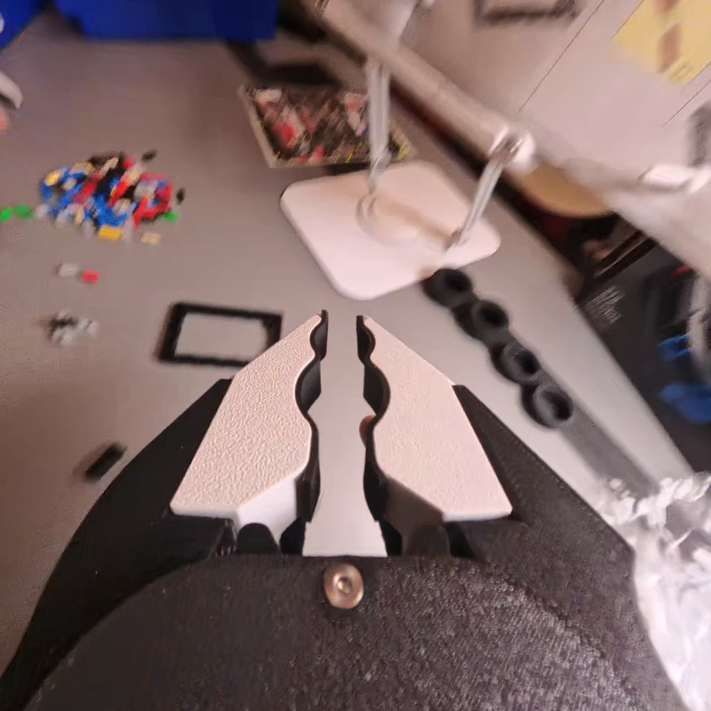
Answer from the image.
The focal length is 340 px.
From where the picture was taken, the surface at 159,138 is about 37.1 cm away.
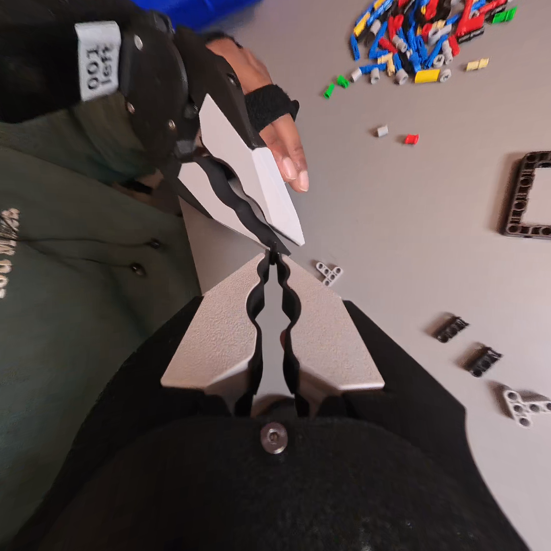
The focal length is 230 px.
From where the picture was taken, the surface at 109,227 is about 29.0 cm away.
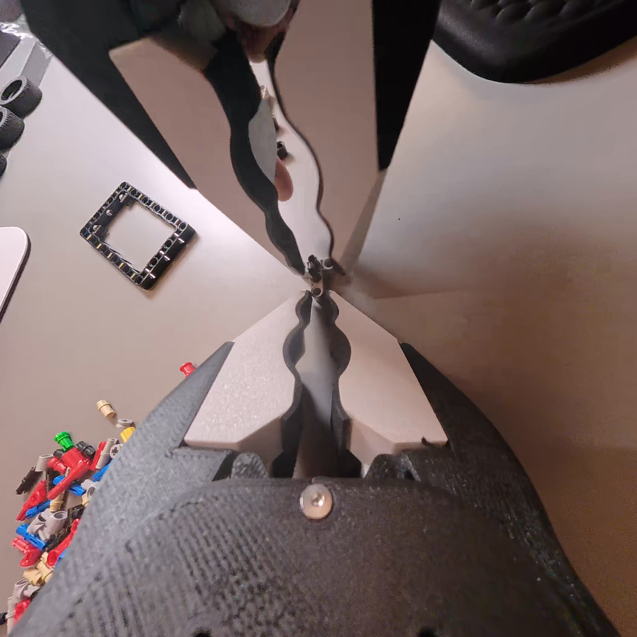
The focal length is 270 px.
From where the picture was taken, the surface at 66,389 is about 18.3 cm away.
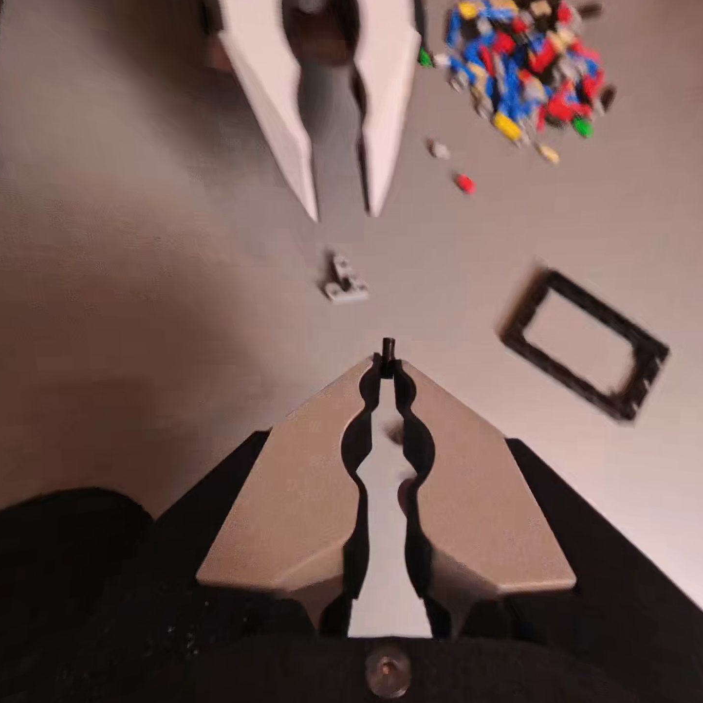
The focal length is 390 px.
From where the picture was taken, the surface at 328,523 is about 7.1 cm away.
